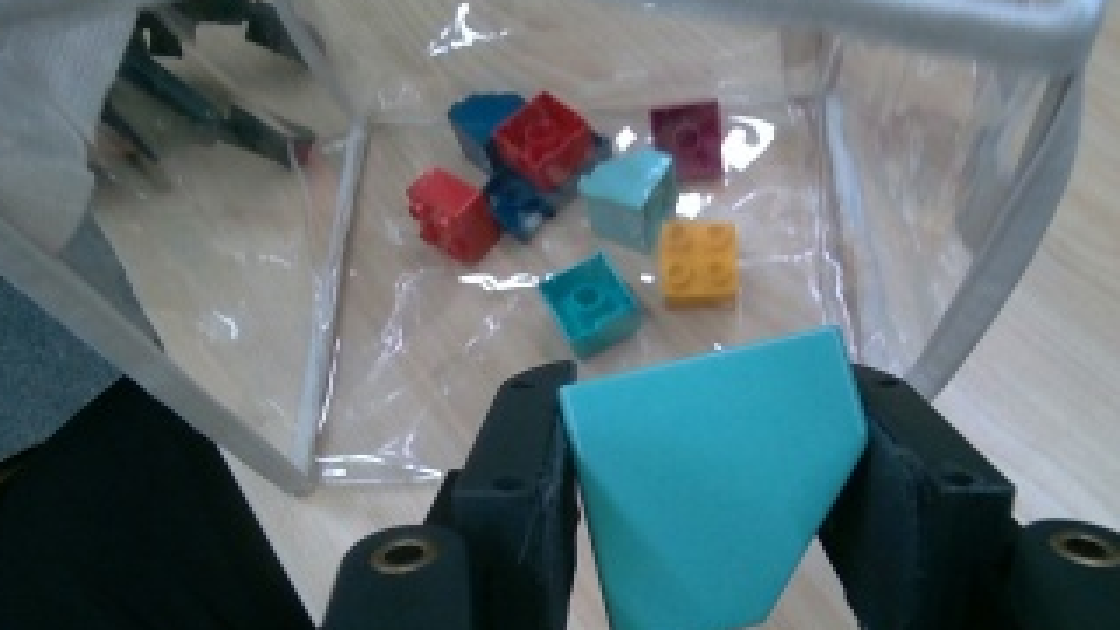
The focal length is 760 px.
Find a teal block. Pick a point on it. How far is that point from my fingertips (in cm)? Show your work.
Where the fingertips would meet: pixel (692, 412), depth ≈ 11.2 cm
Teal block: pixel (719, 439), depth ≈ 8.4 cm
Forward = object depth - fingertip depth = 8.4 - 11.2 = -2.8 cm
Right of the fingertips ≈ 0.1 cm
Down from the fingertips ≈ 0.1 cm
Distance = √(forward² + right² + down²) = √((-2.8)² + 0.1² + 0.1²) = 2.8 cm
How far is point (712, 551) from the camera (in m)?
0.082
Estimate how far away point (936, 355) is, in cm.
18.8
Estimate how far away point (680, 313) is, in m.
0.330
